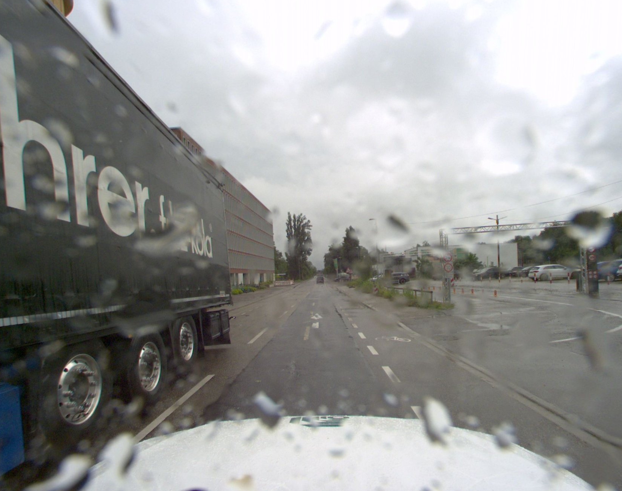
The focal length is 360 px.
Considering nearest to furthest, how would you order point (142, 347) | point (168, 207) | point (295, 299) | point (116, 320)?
point (116, 320) < point (142, 347) < point (168, 207) < point (295, 299)

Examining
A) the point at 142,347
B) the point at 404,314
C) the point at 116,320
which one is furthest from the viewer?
the point at 404,314

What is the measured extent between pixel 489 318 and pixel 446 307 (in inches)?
154

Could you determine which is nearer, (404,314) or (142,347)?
(142,347)

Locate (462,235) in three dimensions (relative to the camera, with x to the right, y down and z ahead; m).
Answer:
(6.87, -0.42, 16.58)

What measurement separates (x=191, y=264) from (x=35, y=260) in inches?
103

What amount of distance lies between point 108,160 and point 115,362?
2.06 meters

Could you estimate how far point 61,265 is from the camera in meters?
2.94

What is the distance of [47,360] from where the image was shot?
8.99ft

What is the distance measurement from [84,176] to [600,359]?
25.4 ft

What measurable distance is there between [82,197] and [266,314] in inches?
512

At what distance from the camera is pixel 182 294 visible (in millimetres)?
5542

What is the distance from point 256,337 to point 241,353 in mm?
2019

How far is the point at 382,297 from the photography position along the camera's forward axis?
79.6 feet

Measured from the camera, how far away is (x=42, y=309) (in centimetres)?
267

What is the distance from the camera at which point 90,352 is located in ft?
10.7

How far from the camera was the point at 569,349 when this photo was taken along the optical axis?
654cm

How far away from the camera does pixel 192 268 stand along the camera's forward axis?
6290mm

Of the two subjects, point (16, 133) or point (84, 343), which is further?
point (84, 343)

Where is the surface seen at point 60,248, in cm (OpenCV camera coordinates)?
(-195, 3, 286)

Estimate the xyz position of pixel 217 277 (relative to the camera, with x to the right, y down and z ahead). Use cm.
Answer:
(-196, 68, 759)

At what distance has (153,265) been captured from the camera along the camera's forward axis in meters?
4.55

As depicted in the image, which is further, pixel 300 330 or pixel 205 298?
pixel 300 330
